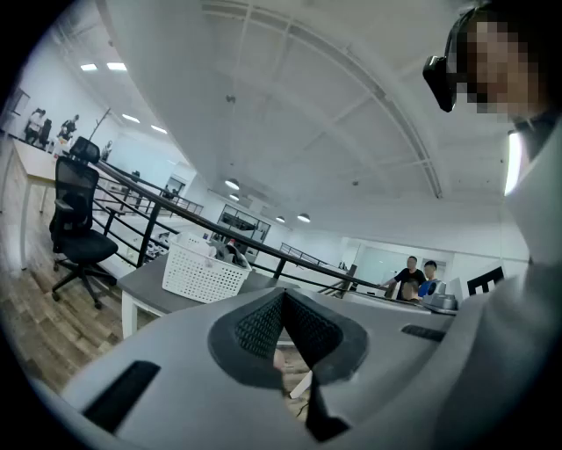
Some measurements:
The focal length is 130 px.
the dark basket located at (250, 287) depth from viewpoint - Dark basket not found
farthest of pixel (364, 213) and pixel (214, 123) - Pixel (364, 213)
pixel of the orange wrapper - Orange wrapper not found
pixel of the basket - (204, 272)
